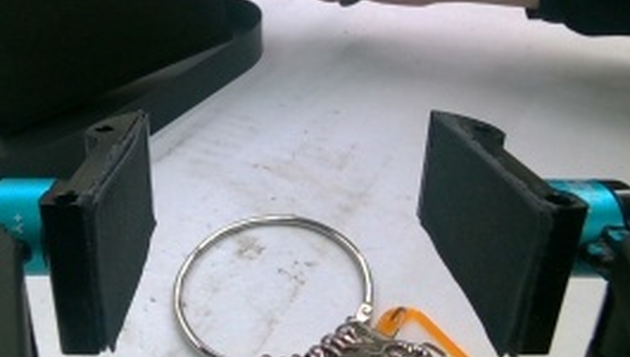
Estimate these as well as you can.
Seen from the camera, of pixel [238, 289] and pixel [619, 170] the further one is pixel [619, 170].
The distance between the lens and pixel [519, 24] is 48.1 cm.
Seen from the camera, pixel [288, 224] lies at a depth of 26.3 cm.
